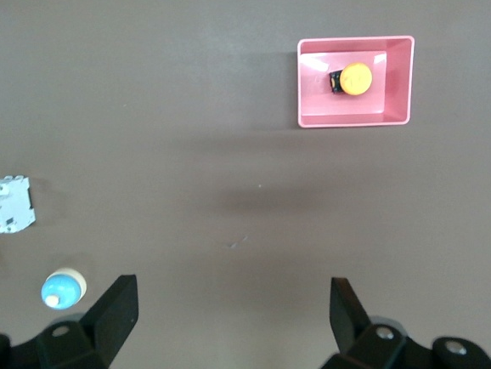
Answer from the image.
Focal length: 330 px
Q1. Which way should the pink bin at (384, 105) slide to get farther from the centre of the photo, left or right?
A1. Right

Q2. Would tapping the yellow button at (355, 77) from the left move it closer to the middle of the image?
A2. No

